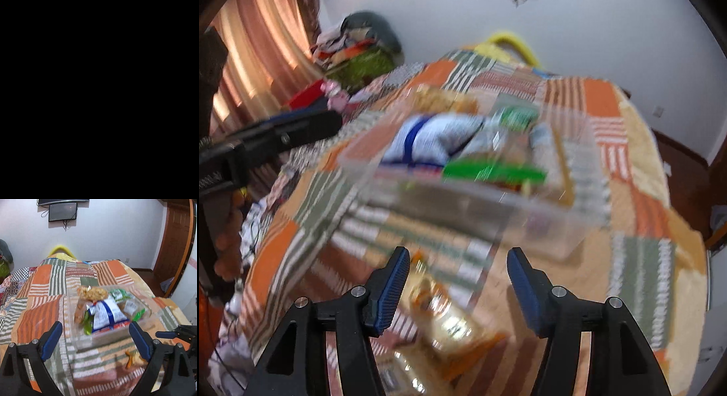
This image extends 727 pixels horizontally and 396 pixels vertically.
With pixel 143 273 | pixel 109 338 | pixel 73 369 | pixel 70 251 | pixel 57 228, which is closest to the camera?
pixel 73 369

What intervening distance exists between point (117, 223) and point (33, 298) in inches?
63.20

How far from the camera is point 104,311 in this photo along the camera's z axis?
0.19 metres

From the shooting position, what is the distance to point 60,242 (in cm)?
115.0

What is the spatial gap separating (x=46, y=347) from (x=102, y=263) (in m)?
0.70

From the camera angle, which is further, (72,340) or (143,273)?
(143,273)

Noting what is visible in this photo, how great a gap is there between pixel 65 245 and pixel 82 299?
1359 millimetres

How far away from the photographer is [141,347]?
7.3 centimetres

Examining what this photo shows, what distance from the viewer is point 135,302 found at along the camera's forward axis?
0.27 meters

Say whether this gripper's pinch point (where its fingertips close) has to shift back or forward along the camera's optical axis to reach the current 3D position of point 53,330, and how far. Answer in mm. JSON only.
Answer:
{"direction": "back", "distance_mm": 45}

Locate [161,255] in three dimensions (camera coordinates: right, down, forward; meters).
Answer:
(1.478, -0.973, 1.660)

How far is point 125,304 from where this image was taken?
231 millimetres

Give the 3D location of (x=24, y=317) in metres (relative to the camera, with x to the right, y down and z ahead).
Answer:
(-0.285, 0.079, 0.271)

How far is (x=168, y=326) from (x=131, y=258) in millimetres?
1809

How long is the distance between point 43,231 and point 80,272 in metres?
1.12

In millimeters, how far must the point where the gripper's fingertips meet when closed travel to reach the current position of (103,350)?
123

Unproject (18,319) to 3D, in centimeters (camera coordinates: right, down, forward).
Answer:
(-32.5, 9.3, 26.4)

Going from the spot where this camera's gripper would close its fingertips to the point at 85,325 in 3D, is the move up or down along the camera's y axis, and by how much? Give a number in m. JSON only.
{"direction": "down", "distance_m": 0.038}

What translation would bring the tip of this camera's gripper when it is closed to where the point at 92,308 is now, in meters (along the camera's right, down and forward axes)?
(-0.011, -0.009, 0.075)

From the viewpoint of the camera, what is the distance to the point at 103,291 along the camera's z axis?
25.5 centimetres

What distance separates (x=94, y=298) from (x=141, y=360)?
20.7cm

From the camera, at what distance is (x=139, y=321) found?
20.2 centimetres

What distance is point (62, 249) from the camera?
1.22 m

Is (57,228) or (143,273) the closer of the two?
(57,228)

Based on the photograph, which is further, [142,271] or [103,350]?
[142,271]

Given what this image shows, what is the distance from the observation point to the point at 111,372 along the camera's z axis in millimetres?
159

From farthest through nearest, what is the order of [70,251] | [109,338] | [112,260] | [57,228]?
[70,251] > [57,228] > [112,260] > [109,338]
